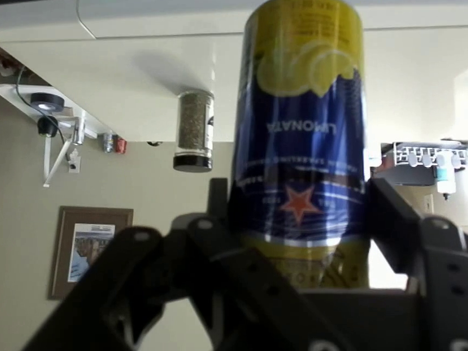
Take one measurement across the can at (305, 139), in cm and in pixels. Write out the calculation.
True size ≈ 4.8 cm
Endpoints: (235, 141), (365, 138)
Size in the image = √((365 - 235)² + (141 - 138)²) = 130 px
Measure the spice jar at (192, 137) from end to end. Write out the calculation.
True size ≈ 9.2 cm
Endpoints: (192, 172), (194, 90)
Size in the image = √((194 - 192)² + (172 - 90)²) = 82 px
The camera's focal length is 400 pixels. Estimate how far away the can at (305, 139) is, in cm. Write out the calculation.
Depth = focal length · true size / size in the image = 400 · 4.8 / 130 = 14.8 cm
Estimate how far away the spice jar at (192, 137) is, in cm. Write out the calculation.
Depth = focal length · true size / size in the image = 400 · 9.2 / 82 = 44.9 cm
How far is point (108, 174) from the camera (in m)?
2.468
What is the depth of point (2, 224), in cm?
239.6
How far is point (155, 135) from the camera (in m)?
0.647
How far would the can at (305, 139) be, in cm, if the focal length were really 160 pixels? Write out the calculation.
Depth = focal length · true size / size in the image = 160 · 4.8 / 130 = 5.9 cm
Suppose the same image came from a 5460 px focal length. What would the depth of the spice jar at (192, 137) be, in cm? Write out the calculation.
Depth = focal length · true size / size in the image = 5460 · 9.2 / 82 = 612.6 cm
